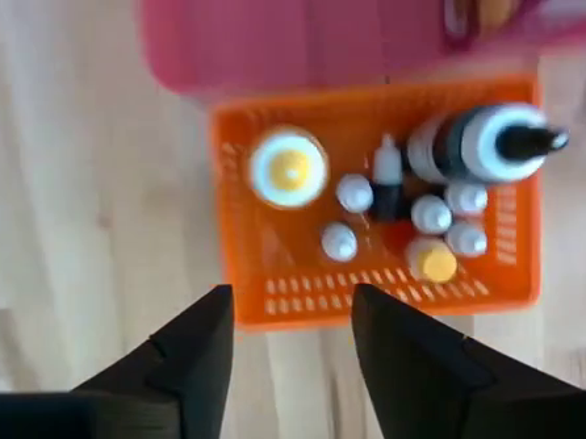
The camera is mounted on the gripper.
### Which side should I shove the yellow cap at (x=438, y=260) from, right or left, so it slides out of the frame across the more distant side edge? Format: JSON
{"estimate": "right"}

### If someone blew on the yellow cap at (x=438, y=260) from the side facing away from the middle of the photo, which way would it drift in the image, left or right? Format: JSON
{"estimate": "left"}

